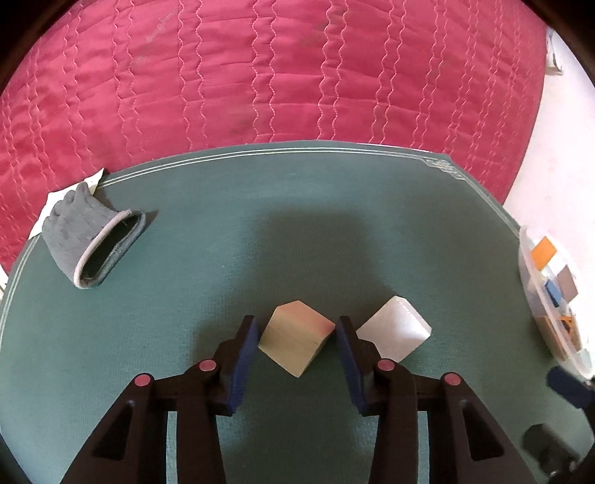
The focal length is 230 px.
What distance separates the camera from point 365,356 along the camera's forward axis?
0.272 feet

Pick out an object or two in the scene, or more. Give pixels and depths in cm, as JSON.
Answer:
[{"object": "wooden cube", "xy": [295, 337], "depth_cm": 11.2}, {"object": "white block", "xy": [394, 327], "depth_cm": 10.8}]

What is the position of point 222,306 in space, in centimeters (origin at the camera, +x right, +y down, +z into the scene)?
(-4.7, 2.8, 13.5)

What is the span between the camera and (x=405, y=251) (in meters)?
0.179

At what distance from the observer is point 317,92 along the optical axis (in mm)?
272

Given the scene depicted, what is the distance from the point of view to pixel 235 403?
0.069 metres

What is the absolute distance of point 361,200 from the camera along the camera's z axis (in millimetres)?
222

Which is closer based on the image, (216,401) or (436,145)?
(216,401)

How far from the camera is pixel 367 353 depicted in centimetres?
8.5

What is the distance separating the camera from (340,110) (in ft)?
0.983

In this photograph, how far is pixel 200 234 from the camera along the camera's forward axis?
0.174 metres

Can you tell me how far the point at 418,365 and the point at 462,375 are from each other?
3.8cm

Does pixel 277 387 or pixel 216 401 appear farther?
pixel 277 387

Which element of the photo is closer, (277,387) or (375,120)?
(277,387)

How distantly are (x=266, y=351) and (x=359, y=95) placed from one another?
372 millimetres

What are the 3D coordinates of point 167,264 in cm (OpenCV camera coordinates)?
(-9.8, 0.2, 15.2)

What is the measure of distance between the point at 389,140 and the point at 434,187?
5.86 inches

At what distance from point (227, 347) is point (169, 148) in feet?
1.022
